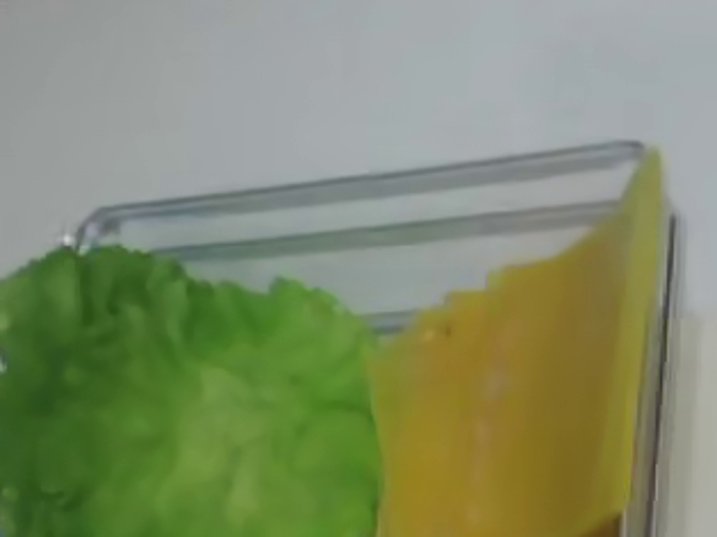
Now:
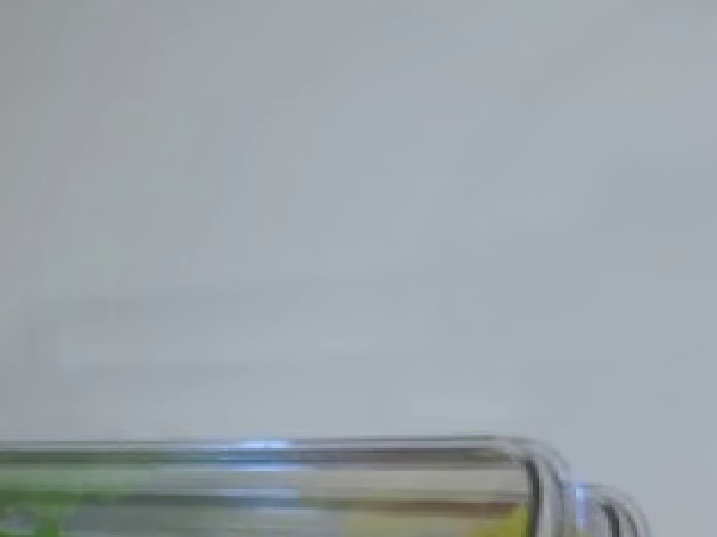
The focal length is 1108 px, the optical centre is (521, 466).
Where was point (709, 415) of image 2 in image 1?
[695, 216]
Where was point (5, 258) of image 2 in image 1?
[169, 159]
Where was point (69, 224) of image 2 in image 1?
[224, 135]
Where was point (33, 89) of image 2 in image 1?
[181, 50]
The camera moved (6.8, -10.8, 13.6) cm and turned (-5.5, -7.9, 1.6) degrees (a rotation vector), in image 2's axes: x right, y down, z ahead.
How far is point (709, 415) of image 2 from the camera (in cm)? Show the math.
In image 1: (695, 216)
Lens distortion: small
Without the rotation = (695, 216) rotated by (5.5, 7.9, -1.6) degrees = (854, 84)
Disparity in y = 84 - 415 = -331 px
Pixels from centre = 84 - 466 = -382 px
Depth = (focal length · move down - pixels from centre · move ahead) / disparity = (1108 · (-10.8) - (-382) · 13.6) / (-331) = (-11966.4 - (-5195.2)) / (-331) = -6771.2 / (-331) = 20.5 cm
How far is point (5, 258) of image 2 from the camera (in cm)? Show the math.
In image 1: (169, 159)
Lens distortion: small
Without the rotation = (169, 159) rotated by (5.5, 7.9, -1.6) degrees = (313, 62)
Disparity in x = 313 - 5 = 308 px
Pixels from centre = 313 - 521 = -208 px
Depth = (focal length · move right - pixels from centre · move ahead) / disparity = (1108 · 6.8 - (-208) · 13.6) / 308 = (7534.4 - (-2828.8)) / 308 = 10363.2 / 308 = 33.6 cm
